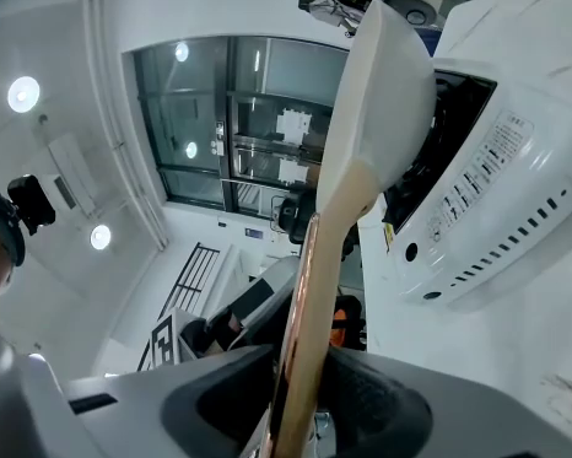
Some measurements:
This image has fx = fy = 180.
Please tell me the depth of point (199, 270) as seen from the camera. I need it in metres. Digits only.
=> 4.556
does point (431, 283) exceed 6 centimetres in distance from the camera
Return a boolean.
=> True
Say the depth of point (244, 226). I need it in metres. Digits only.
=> 4.319
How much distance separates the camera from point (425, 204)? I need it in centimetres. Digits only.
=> 17.7
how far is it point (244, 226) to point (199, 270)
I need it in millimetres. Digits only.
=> 1733
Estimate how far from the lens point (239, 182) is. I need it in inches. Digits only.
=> 147.8
